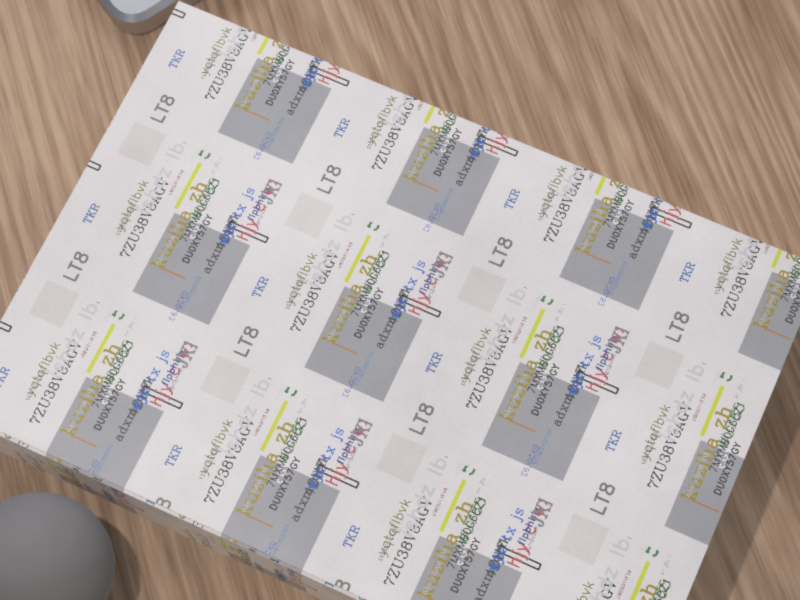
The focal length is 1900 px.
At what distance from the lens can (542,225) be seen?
0.566 metres

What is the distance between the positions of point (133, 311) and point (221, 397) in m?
0.038

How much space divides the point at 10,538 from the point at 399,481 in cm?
10.9

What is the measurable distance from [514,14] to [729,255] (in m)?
0.117

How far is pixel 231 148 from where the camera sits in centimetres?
57.5

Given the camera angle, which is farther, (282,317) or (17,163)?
(17,163)

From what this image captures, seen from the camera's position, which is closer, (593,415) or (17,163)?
(593,415)

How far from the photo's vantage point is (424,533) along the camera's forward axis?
535 millimetres

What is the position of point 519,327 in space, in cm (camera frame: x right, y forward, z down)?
(3.5, 55.5, 0.8)

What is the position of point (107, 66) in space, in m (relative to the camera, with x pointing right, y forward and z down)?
(-0.095, 0.618, -0.076)

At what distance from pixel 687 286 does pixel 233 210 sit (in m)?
0.136

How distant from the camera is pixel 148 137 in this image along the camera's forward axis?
0.577 metres

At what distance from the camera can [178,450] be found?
54.4 centimetres

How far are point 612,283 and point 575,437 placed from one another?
48 millimetres

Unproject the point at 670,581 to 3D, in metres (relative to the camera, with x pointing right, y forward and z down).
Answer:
(0.075, 0.530, 0.078)

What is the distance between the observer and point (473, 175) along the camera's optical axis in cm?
57.1

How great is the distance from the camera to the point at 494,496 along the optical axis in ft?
1.767

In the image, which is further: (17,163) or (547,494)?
(17,163)

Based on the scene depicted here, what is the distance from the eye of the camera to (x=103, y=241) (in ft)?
1.856

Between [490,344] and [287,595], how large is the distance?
0.095 meters

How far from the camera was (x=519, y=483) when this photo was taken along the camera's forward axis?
1.771 ft
